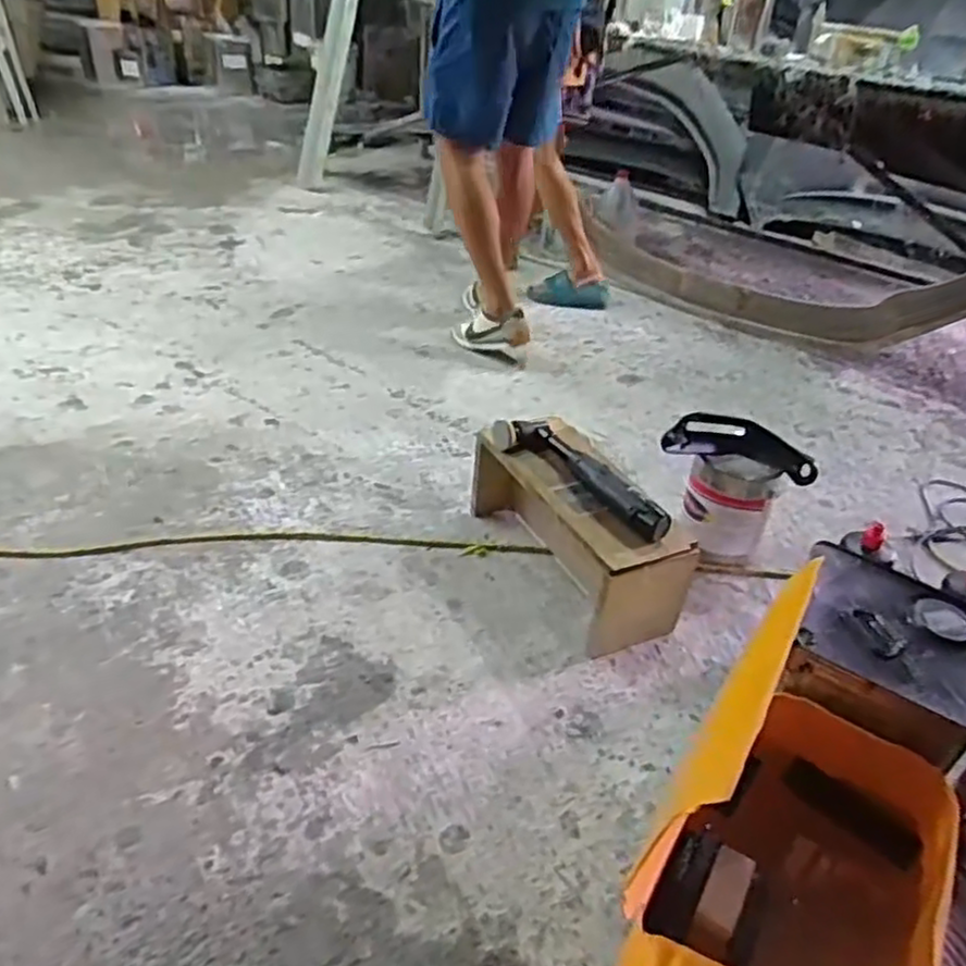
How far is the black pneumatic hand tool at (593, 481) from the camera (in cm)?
131.2
